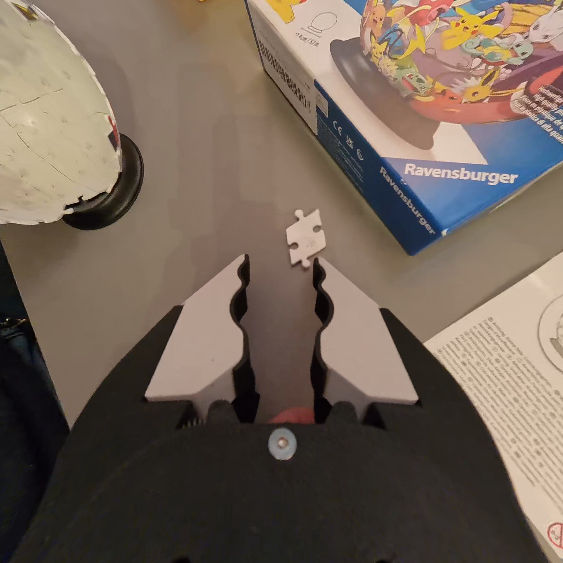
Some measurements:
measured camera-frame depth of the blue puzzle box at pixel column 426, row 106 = 12 cm
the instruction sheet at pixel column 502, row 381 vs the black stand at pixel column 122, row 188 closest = The instruction sheet
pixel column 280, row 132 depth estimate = 18 cm
